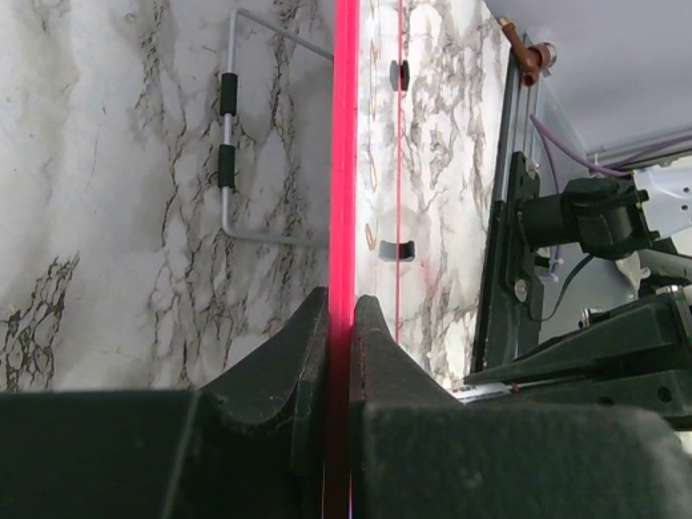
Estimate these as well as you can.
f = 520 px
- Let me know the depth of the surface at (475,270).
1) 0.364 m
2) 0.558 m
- 2
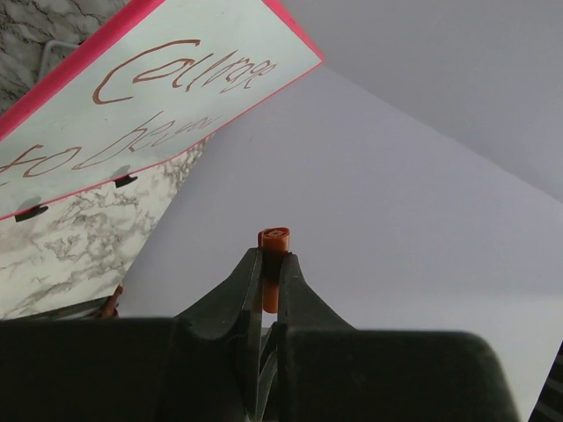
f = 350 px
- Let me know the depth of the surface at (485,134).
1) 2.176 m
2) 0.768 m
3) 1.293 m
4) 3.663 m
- 2
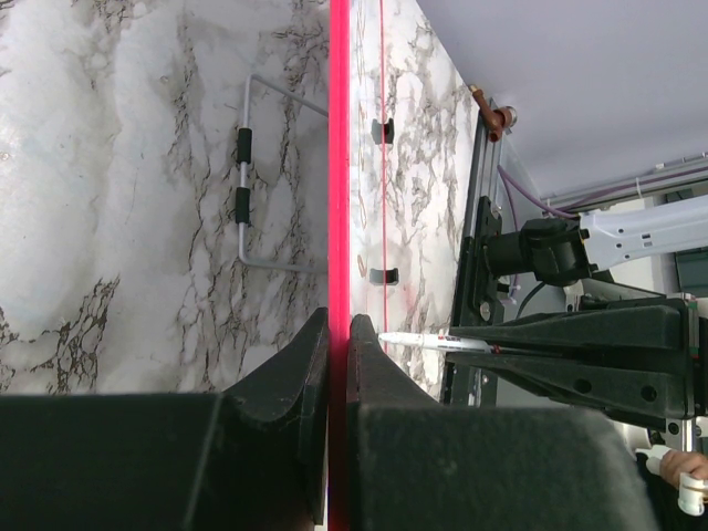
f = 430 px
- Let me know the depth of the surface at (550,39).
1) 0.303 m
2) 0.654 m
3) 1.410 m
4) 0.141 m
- 2
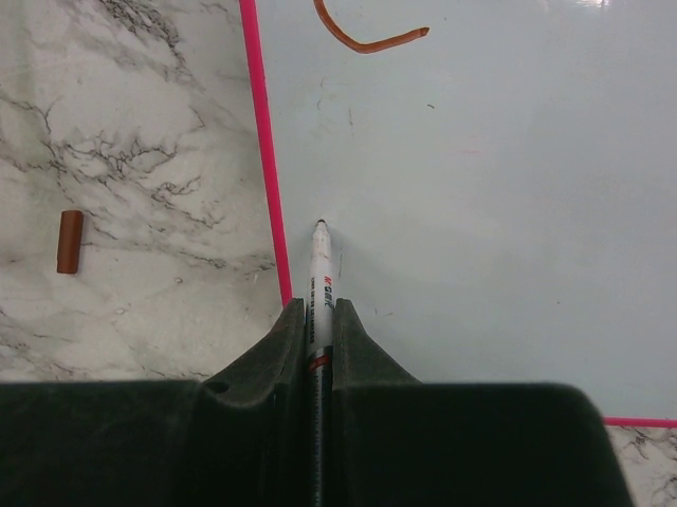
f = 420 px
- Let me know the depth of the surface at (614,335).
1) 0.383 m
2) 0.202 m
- 2
